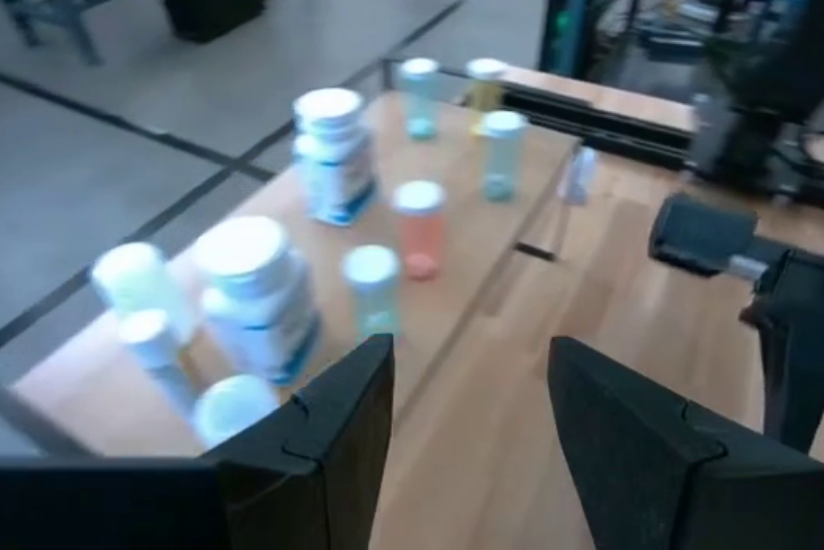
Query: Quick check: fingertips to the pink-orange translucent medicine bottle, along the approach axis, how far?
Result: 18.8 centimetres
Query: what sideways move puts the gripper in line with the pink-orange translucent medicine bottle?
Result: 1.9 centimetres left
